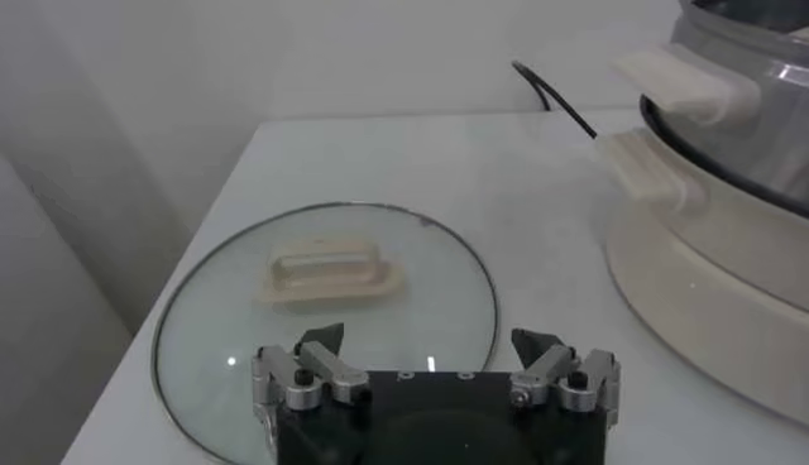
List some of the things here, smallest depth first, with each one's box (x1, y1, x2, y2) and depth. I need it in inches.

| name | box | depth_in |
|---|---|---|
| silver steamer pot | [645, 0, 809, 216] | 8.6 |
| glass pot lid | [152, 203, 498, 465] | 14.2 |
| black power cord | [512, 61, 598, 139] | 19.8 |

